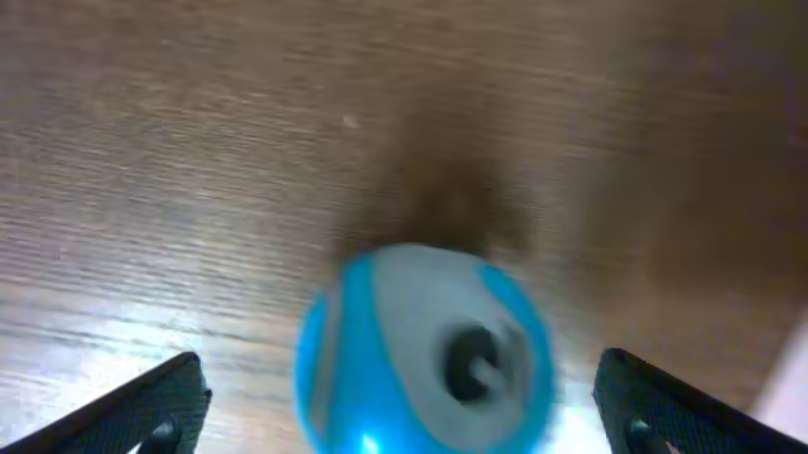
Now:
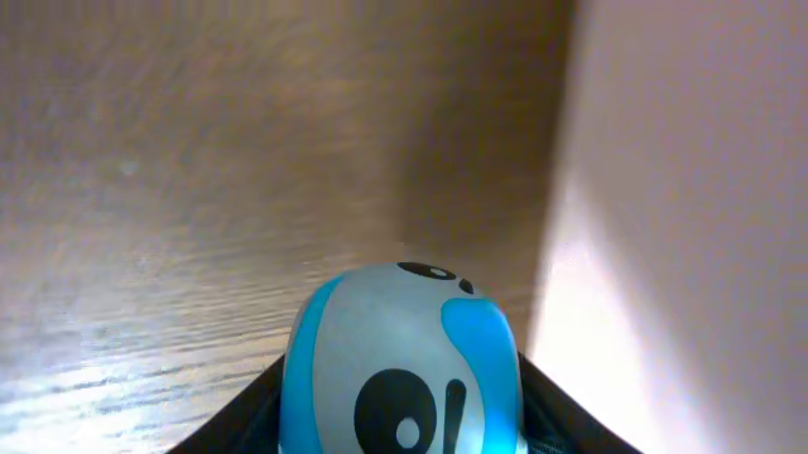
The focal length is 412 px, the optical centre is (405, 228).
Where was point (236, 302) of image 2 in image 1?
hidden
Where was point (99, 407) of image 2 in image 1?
[239, 361]
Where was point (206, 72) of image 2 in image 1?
[457, 37]
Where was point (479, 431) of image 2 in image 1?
moved
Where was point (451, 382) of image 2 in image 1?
moved
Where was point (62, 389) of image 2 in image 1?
[213, 331]
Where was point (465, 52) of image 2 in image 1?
[765, 71]
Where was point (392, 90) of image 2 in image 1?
[657, 99]
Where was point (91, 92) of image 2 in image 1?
[336, 36]
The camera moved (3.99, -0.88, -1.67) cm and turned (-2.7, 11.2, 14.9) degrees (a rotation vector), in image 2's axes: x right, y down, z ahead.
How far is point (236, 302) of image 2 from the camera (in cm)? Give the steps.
Match in image 1: hidden, so can't triangulate
Estimated depth: about 14.5 cm
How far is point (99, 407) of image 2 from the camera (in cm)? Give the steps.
Match in image 1: (239, 361)
Lens distortion: small
Without the rotation = (239, 361) rotated by (2.7, -11.2, -14.9) degrees = (184, 403)
Shift in x = 184 - 99 = 85 px
Pixels from centre = 184 - 405 = -221 px
Depth = (focal length * move right - pixels from centre * move ahead) / shift = (412 * 3.99 - (-221) * (-1.67)) / 85 = (1643.88 - 369.07) / 85 = 1274.81 / 85 = 15.0 cm
